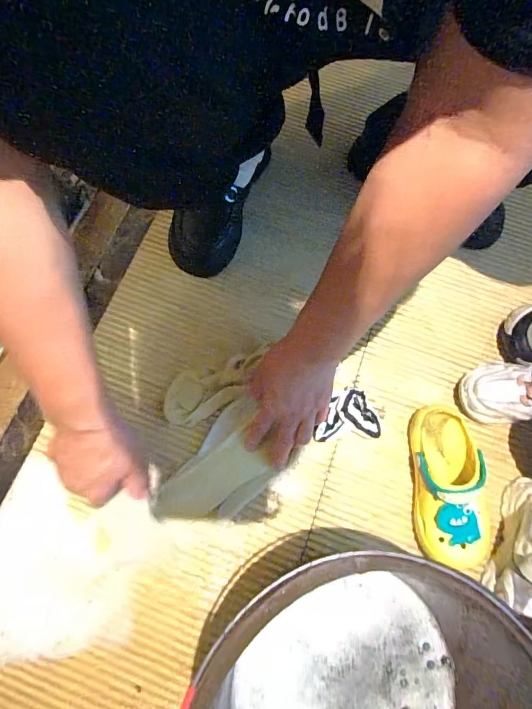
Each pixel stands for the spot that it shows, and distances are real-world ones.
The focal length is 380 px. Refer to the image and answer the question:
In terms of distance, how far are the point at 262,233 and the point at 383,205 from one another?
1.003 ft

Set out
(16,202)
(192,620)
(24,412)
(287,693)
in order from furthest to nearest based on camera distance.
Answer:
(24,412) > (192,620) > (287,693) > (16,202)

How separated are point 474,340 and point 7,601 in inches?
25.28

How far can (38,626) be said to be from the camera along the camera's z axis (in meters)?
0.433

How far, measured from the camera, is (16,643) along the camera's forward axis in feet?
1.411

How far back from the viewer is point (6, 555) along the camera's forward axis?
0.448m

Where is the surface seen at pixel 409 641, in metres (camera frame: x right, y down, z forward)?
(0.141, 0.281, 0.388)

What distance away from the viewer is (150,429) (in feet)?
1.559

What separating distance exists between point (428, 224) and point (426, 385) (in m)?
0.307

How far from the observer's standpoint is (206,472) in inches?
18.49

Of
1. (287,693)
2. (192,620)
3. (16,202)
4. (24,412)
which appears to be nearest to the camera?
(16,202)

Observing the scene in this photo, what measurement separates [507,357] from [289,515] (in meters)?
0.355

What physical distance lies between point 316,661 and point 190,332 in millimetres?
383

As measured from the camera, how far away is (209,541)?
1.496ft

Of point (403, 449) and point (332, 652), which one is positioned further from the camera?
point (403, 449)

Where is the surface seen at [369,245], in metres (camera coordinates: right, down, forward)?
(0.076, -0.081, 0.270)

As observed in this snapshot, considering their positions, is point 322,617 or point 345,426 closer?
point 322,617

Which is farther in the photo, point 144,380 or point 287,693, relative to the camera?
point 144,380

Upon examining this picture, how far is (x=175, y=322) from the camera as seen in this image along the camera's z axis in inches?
20.54

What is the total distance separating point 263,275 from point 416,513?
35.9 cm

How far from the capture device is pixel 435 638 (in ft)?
1.269

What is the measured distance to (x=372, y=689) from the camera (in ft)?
1.237

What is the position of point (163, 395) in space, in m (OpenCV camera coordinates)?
(-0.130, 0.051, 0.490)
